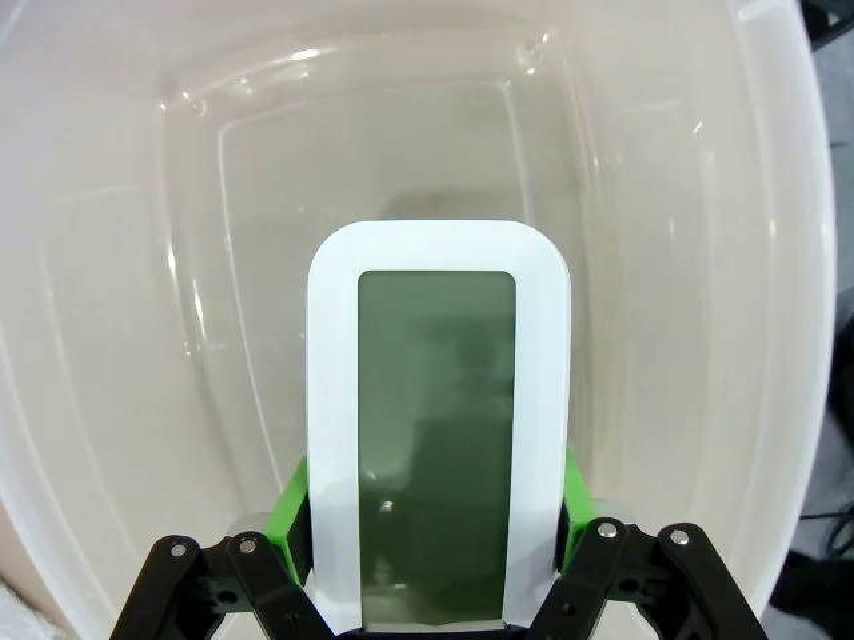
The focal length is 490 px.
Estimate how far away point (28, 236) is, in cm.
10.8
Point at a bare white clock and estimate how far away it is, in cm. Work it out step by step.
Position in the image: (439, 427)
Edge pixels: (308, 426), (566, 426)
Apparent span = 566 − 308 = 258 px
Actual span ≈ 6.0 cm
Depth = focal length × actual span ÷ apparent span = 490 × 6.0 ÷ 258 = 11.4 cm
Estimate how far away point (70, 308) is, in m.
0.14
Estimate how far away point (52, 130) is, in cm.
11.3
